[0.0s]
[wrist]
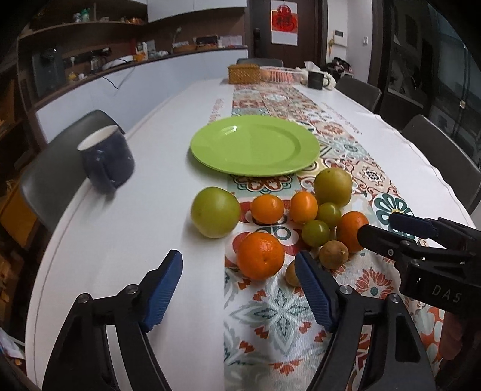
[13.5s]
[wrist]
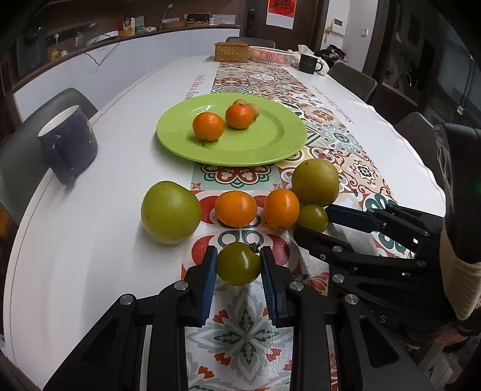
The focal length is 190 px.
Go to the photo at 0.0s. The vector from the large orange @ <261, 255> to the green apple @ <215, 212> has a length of 54 mm.
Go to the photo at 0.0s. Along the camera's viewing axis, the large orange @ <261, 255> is 136 mm out.
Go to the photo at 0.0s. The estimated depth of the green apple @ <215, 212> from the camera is 160 mm.
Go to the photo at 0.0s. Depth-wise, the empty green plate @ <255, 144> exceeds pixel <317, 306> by 231 mm.
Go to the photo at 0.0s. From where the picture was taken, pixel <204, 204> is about 161 mm away.
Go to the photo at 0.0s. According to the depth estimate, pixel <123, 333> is 47 mm from the camera.
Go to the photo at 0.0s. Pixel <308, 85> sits 762 mm from the camera.
